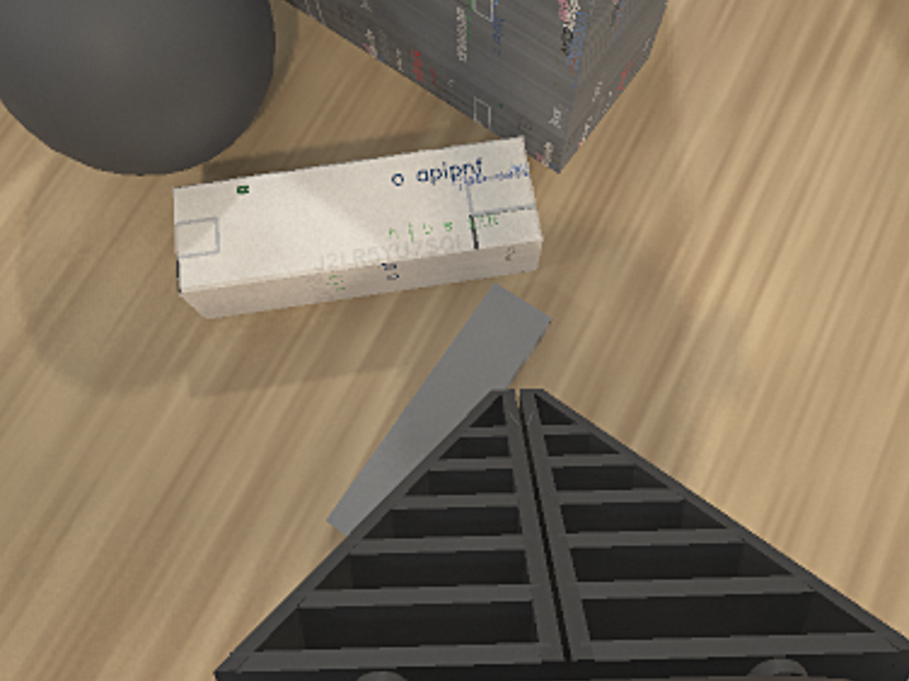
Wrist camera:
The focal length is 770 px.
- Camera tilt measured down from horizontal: 74°
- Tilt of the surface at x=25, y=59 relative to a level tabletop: 50°
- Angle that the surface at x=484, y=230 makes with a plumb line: 89°
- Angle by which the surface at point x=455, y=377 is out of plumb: 90°
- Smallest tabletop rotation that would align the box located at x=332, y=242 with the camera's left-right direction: 8°
